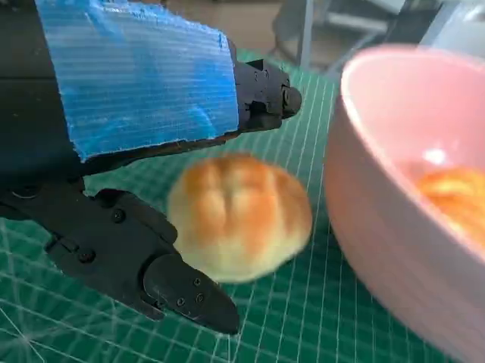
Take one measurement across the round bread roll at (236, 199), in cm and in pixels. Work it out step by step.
Actual size ≈ 6.7 cm
Edges: (225, 153), (255, 278)
Size in pixels = √((255 - 225)² + (278 - 153)²) = 129 px
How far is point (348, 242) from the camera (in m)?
0.13
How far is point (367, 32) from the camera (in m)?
0.99
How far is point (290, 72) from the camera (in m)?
0.35
